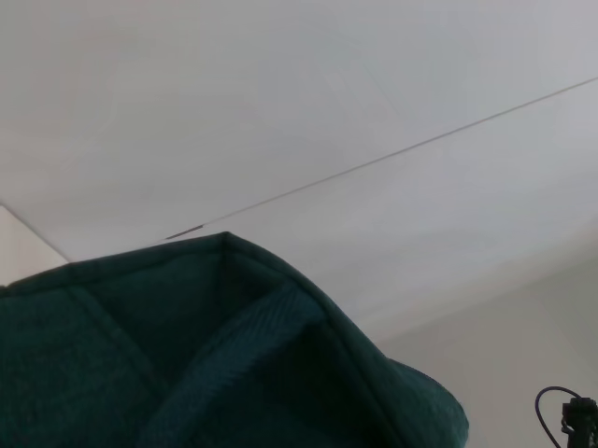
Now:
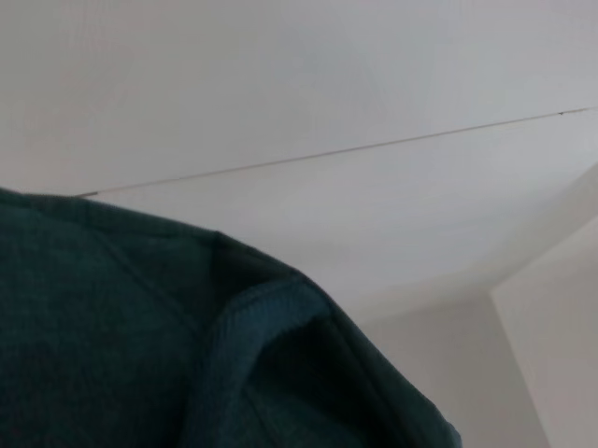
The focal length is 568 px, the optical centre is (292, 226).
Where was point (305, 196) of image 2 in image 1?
[397, 191]
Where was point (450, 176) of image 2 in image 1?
[549, 143]
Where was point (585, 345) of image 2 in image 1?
out of view
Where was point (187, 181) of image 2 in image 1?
[281, 200]
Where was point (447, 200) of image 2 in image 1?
[548, 167]
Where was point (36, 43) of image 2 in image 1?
[131, 106]
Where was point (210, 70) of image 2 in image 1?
[288, 94]
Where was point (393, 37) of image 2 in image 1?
[464, 21]
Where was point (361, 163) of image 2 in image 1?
[450, 149]
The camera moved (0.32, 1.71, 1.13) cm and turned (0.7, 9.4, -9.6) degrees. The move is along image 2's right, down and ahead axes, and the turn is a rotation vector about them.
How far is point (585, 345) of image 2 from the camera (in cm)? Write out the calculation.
Same point in image 1: out of view, so can't triangulate
Depth by eye: about 165.1 cm
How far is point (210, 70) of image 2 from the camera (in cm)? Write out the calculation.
Same point in image 1: (288, 94)
Lens distortion: small
With the camera's turn undone = (288, 94) rotated by (-0.7, -9.4, 9.6) degrees = (216, 93)
Parallax in y = 93 - 70 = 23 px
Pixels from centre = 93 - 226 = -133 px
Depth = (focal length * move down - pixels from centre * move ahead) / parallax = (568 * 1.71 - (-133) * 1.13) / 23 = (971.28 - (-150.29)) / 23 = 1121.57 / 23 = 48.8 cm
